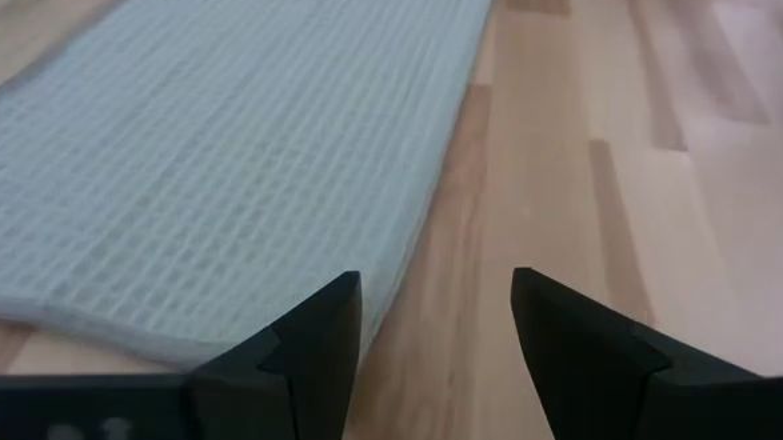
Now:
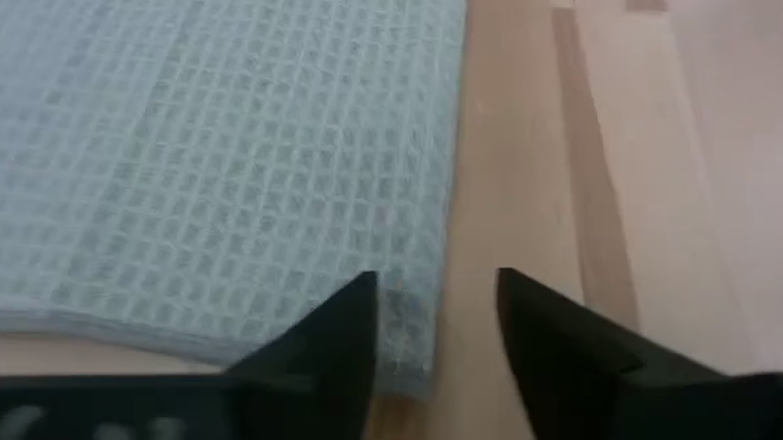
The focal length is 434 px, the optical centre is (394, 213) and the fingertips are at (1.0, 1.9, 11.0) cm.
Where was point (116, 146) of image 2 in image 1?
[143, 181]
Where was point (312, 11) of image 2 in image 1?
[333, 100]
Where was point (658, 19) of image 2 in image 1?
[681, 158]
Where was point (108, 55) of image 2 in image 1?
[158, 114]
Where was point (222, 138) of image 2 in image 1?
[233, 185]
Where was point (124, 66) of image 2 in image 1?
[168, 123]
